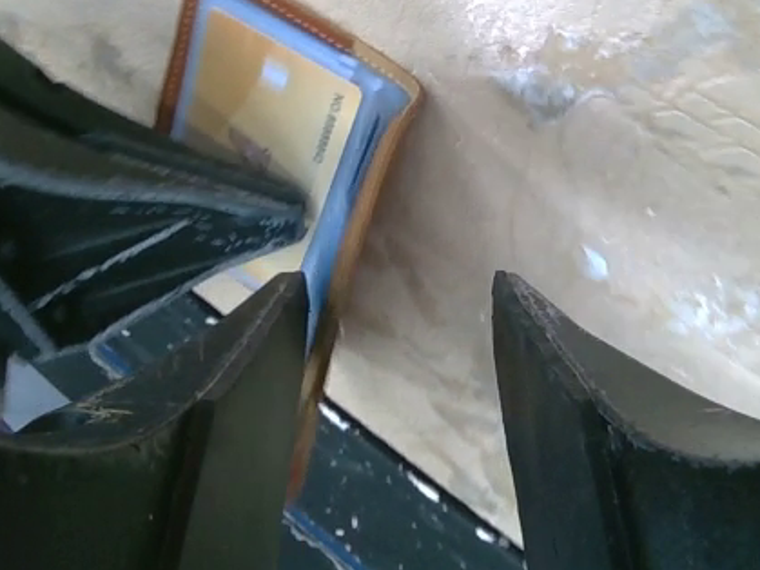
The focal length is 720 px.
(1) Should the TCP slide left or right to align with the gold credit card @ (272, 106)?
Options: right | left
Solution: left
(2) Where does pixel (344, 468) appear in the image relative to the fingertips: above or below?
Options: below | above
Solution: below
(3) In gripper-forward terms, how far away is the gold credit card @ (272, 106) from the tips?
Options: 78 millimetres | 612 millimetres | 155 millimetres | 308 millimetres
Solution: 78 millimetres
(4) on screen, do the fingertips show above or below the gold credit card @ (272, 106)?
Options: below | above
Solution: below
